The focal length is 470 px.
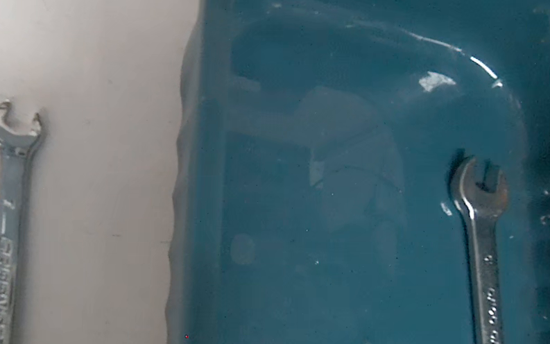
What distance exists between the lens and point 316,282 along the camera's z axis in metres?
0.150

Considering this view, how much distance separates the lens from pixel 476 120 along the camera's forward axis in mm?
193

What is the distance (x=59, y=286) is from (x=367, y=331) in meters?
0.098

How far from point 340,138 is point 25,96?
10.2 cm

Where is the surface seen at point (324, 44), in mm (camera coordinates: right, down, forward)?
(15, -40, 171)

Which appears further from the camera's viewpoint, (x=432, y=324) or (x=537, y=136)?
(x=537, y=136)

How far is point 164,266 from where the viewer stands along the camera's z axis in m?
0.138

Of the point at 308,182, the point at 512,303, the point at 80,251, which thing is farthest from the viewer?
the point at 512,303

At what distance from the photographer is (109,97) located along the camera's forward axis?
0.462 feet

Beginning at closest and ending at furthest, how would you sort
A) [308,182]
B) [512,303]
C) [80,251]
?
[80,251], [308,182], [512,303]

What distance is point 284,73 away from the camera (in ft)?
0.530

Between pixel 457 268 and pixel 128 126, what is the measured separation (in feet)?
0.402

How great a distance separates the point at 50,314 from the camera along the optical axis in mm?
120

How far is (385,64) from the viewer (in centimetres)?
18.1

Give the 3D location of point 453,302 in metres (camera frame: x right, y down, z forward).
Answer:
(0.060, 0.043, 0.172)

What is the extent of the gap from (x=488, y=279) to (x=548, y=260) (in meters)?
0.024

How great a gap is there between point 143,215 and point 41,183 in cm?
3.1

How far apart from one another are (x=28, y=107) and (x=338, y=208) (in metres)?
0.102

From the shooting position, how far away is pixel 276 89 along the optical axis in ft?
0.521

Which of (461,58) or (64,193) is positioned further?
(461,58)

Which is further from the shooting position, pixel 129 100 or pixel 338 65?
pixel 338 65

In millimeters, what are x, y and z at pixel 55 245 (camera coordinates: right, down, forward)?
(-64, 20, 125)

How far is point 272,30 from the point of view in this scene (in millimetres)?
162
